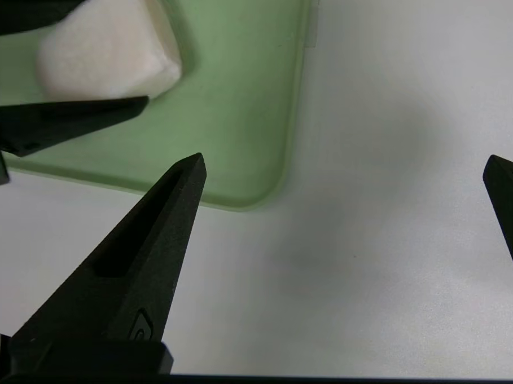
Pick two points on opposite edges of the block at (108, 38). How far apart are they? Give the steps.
True size ≈ 7.8 cm
Edges: (40, 41), (174, 37)
Apparent size = sqrt((174 - 40)^2 + (41 - 37)^2) = 134 px
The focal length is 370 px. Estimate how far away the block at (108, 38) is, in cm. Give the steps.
Depth = focal length * true size / apparent size = 370 * 7.8 / 134 = 21.5 cm
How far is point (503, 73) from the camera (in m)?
0.206
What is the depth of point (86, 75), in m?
0.210
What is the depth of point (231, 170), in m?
0.245
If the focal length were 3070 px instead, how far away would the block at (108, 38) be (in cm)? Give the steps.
Depth = focal length * true size / apparent size = 3070 * 7.8 / 134 = 178.7 cm
